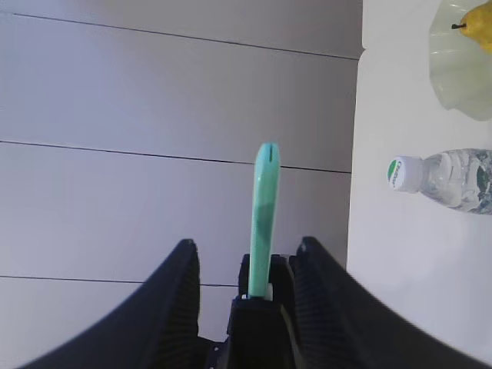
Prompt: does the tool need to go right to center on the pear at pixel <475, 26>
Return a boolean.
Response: true

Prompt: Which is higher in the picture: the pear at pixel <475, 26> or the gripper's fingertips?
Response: the pear at pixel <475, 26>

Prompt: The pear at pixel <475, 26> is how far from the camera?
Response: 40.3 cm

